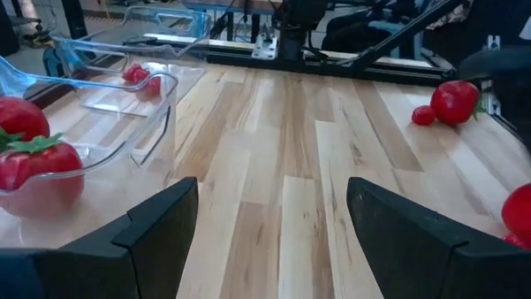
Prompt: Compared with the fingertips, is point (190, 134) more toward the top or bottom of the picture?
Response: Top

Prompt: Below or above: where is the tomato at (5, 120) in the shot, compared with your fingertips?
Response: Above

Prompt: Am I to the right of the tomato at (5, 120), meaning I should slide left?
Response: Yes

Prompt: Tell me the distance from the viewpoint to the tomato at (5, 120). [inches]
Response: 11 in

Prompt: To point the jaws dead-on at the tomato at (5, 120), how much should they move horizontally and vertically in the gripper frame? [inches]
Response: Left: 10 in, down: 1 in

